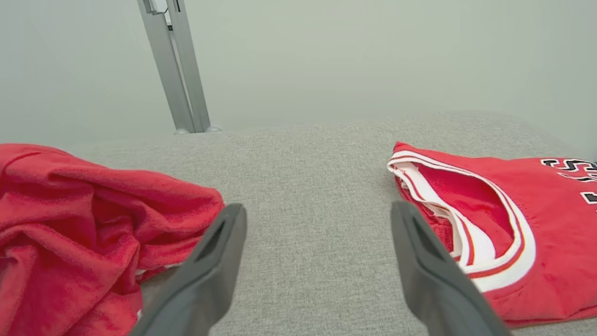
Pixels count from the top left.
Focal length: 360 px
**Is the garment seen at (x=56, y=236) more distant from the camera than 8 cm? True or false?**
True

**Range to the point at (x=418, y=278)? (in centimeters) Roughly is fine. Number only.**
8

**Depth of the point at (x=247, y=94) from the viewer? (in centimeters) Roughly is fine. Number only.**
75

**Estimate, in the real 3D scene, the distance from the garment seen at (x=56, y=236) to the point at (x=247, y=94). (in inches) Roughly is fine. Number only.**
23

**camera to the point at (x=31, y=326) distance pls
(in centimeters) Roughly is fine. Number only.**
18

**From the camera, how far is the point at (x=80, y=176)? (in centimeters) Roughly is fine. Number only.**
19

